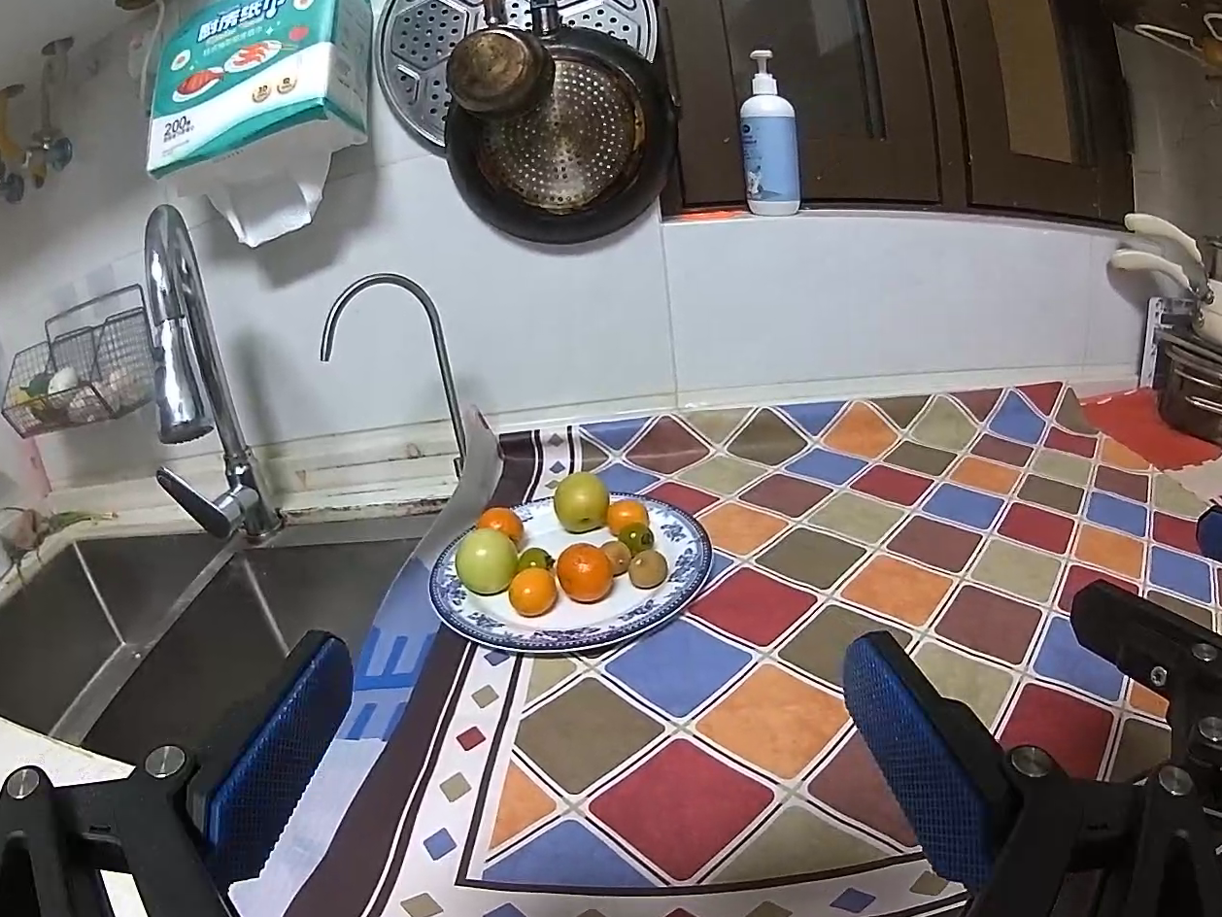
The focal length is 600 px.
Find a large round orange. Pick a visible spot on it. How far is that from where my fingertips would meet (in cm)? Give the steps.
Where the fingertips would meet: pixel (596, 621), depth ≈ 13.1 cm
Large round orange: pixel (585, 575), depth ≈ 41.6 cm
Ahead = object depth - fingertip depth = 41.6 - 13.1 = 28.5 cm
Right of the fingertips ≈ -0.8 cm
Down from the fingertips ≈ 4.3 cm
Straight-line distance = √(ahead² + right² + down²) = √(28.5² + (-0.8)² + 4.3²) = 28.8 cm
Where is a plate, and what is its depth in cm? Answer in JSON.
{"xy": [574, 628], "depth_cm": 39.9}
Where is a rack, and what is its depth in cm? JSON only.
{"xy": [99, 338], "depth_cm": 62.4}
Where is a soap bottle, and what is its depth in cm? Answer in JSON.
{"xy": [768, 132], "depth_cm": 54.1}
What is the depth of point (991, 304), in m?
0.60
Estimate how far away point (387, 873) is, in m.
0.23
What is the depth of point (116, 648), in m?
0.44
